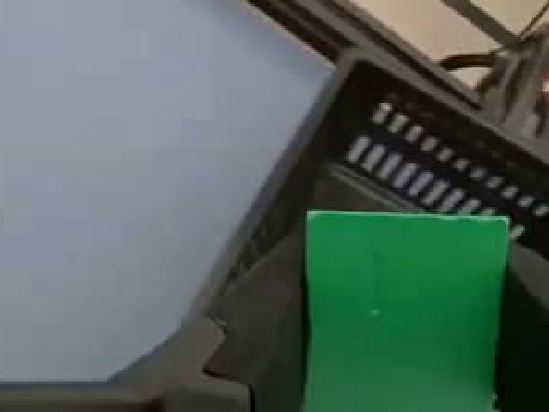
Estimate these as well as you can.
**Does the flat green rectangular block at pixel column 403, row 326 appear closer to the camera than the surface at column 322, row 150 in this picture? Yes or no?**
Yes.

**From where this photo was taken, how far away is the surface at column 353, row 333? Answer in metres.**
0.092 m.

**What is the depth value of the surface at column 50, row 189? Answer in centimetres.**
22.2 cm.

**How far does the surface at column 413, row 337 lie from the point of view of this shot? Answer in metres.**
0.091 m.

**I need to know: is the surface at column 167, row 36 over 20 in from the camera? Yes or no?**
No.

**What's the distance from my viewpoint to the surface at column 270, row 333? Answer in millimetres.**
71 mm.

